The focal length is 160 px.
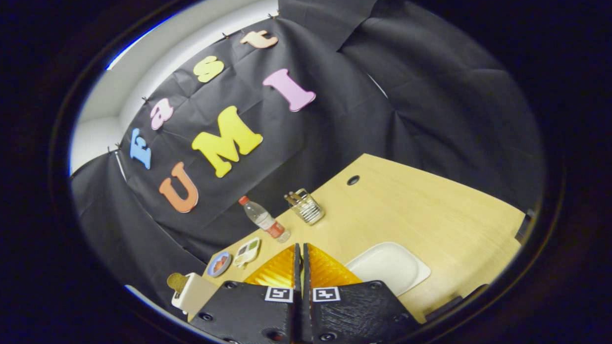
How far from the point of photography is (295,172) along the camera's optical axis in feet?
2.82

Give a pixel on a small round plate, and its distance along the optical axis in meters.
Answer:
(219, 264), 0.583 meters

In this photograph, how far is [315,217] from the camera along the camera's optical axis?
1.680ft

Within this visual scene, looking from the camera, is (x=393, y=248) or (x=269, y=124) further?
(x=269, y=124)

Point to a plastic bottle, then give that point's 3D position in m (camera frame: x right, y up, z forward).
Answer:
(264, 219), at (-0.137, -0.180, 0.494)

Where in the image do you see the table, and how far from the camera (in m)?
[433,215], 0.230 m

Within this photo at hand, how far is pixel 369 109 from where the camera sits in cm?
78.5

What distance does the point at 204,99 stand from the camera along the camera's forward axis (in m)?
0.71

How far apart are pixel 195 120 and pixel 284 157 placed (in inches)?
24.43

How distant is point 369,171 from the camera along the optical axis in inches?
22.46

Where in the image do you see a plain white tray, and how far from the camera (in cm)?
[390, 267], 19.9 cm

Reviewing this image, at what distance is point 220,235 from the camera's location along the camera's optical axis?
85.2 cm

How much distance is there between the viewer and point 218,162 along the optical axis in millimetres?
803

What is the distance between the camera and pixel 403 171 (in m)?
0.42

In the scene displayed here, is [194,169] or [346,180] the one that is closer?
[346,180]

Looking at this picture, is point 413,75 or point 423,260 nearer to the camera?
point 423,260

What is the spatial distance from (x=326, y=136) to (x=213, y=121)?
655 mm

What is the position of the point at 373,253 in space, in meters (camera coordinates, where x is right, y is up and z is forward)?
(0.133, -0.185, 0.256)

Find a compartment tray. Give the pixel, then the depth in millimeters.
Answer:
(248, 252), 572 millimeters

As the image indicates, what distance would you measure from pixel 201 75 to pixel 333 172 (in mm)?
1127

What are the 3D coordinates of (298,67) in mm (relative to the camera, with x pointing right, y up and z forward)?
(-47, 689, 719)

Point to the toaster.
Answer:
(193, 292)

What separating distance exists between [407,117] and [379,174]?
0.51 meters
